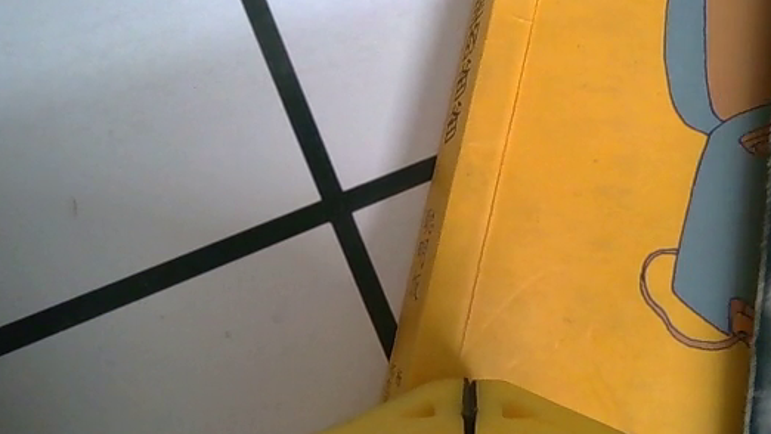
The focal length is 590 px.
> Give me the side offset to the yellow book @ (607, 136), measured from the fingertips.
Right 0.026 m.
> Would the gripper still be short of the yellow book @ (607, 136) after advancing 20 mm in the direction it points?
Yes.
